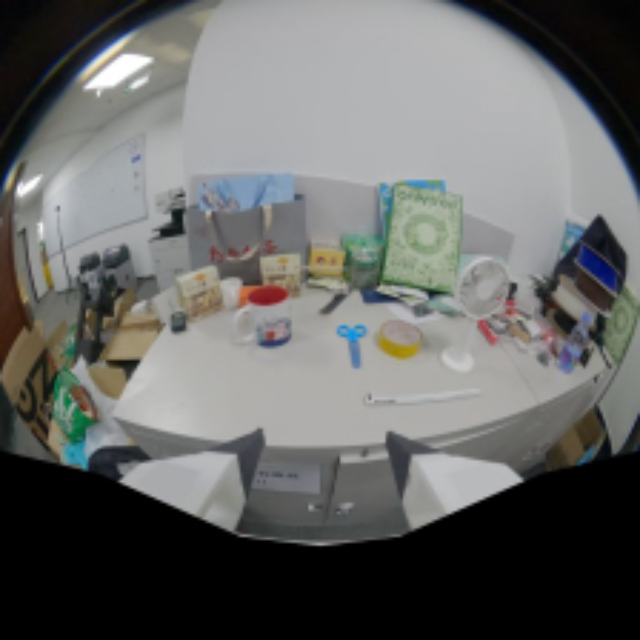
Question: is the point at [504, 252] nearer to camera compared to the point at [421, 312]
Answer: no

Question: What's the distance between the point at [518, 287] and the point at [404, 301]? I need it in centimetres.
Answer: Roughly 39.8 cm in a straight line.

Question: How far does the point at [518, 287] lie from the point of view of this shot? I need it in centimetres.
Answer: It's 58.4 cm away.

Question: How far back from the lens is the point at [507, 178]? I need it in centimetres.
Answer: I'd estimate 59.2 cm.

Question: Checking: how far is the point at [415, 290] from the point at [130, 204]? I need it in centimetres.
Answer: Estimated: 335.2 cm.

